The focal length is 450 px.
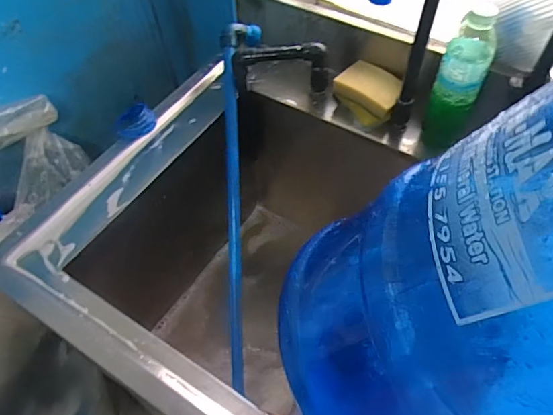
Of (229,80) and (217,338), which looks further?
(217,338)

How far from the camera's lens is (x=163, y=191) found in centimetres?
87.0

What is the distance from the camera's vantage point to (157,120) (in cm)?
74.5

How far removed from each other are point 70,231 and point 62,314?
12.4cm

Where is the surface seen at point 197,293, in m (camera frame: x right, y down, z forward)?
(-0.165, 0.179, 0.949)

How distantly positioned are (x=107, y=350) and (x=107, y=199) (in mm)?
229

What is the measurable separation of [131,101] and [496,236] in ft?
2.876

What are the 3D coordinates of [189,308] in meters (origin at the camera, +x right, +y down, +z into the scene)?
(-0.179, 0.208, 0.936)

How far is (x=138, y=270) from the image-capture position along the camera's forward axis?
2.772ft

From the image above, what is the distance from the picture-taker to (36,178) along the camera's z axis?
0.788m

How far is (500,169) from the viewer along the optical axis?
0.245 meters

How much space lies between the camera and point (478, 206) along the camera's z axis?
0.248m

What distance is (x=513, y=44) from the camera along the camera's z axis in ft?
2.025

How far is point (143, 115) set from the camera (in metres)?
0.720

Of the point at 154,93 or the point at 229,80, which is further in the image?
the point at 154,93

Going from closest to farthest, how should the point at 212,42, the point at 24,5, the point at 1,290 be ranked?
the point at 1,290, the point at 24,5, the point at 212,42

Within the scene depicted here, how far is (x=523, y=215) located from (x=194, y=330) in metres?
0.756

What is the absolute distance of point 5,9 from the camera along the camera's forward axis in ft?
2.201

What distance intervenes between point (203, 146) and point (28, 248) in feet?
1.356

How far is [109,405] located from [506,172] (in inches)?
31.95

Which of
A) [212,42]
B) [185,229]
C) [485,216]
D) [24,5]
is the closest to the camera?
[485,216]

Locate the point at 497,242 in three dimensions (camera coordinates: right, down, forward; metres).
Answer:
(0.113, 0.018, 0.233)

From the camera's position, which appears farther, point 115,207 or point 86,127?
point 86,127
